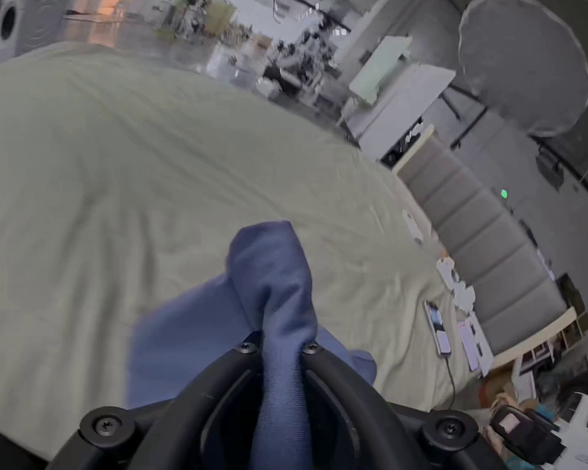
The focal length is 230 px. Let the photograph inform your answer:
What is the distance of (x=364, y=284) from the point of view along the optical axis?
41.9 centimetres

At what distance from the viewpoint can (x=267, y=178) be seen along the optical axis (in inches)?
18.46

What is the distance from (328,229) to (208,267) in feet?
0.889

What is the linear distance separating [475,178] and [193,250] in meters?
1.133

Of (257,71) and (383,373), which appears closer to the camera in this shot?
(383,373)

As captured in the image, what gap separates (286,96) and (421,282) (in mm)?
3644

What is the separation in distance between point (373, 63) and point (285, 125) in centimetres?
405.0

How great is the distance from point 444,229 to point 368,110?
3.378 m

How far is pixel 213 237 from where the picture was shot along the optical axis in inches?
11.75

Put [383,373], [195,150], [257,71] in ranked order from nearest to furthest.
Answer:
1. [383,373]
2. [195,150]
3. [257,71]

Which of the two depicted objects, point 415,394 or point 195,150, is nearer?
point 415,394

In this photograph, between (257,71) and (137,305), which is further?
(257,71)

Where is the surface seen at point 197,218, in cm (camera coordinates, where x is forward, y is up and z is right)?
(30.2, 2.3, -13.4)

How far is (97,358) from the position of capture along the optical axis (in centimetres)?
13.4

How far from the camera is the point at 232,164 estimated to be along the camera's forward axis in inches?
17.16

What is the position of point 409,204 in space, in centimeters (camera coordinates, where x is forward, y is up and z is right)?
(98.5, 14.1, 53.4)

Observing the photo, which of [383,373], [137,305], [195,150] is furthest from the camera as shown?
[195,150]

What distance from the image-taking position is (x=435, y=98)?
2.113 m

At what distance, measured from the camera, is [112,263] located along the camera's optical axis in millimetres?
196

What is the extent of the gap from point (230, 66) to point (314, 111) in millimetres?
1700

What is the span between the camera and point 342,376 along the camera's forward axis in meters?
0.070

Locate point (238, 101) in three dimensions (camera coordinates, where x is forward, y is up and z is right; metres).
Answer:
(0.708, 0.467, -0.188)

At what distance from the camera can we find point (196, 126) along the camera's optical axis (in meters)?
0.457
